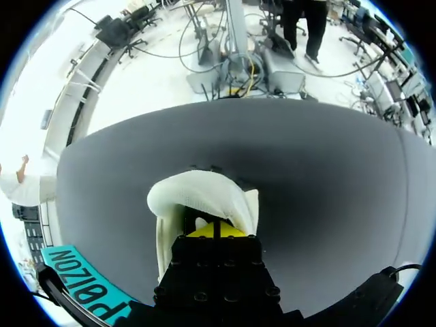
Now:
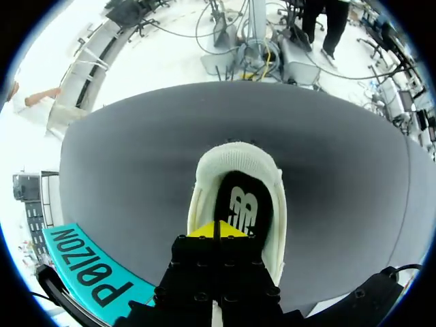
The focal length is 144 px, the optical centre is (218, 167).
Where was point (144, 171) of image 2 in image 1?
[127, 197]
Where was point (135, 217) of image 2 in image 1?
[123, 241]
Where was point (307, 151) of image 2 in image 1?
[286, 166]
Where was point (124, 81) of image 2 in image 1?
[115, 103]
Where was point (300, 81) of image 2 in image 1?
[286, 90]
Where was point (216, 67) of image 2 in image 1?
[202, 85]
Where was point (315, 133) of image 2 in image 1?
[294, 144]
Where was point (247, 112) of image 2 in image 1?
[219, 132]
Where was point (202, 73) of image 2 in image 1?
[189, 93]
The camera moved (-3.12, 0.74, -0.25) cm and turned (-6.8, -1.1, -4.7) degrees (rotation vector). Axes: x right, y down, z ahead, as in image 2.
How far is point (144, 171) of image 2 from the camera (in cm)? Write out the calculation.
In image 1: (127, 197)
Lens distortion: too large to triangulate
Estimated depth ≈ 21.4 cm
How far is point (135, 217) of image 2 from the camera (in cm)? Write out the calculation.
In image 1: (123, 241)
Lens distortion: too large to triangulate
Estimated depth ≈ 21.5 cm
